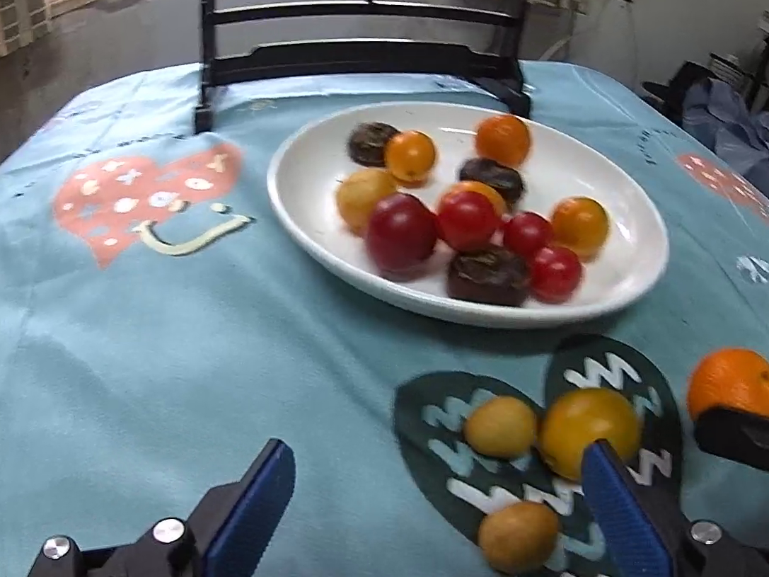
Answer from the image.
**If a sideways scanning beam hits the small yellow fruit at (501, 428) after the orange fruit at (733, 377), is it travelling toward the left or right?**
Left.

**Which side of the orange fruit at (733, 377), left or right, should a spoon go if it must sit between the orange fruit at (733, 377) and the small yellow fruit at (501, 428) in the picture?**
Left.

